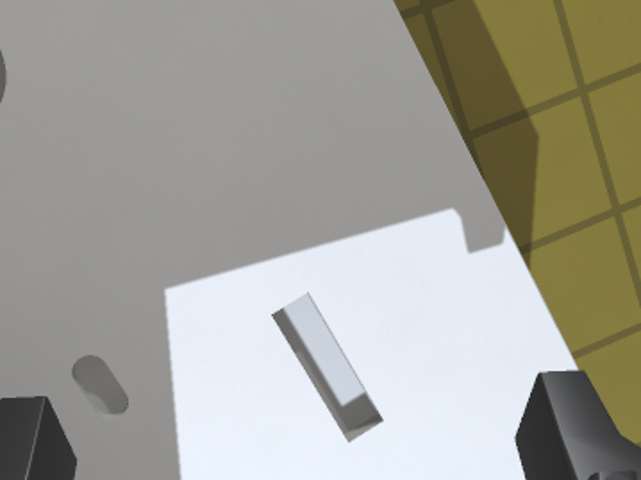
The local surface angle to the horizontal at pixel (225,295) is 0 degrees.
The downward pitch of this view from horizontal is 78 degrees.
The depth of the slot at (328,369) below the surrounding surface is 0.5 centimeters.
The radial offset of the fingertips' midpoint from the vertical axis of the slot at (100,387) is 3.5 centimeters.
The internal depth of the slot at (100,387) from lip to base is 0.3 centimeters.
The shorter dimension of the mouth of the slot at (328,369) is 0.9 centimeters.
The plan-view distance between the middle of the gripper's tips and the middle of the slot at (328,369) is 1.2 centimeters.
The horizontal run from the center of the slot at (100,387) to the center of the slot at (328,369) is 4.6 centimeters.
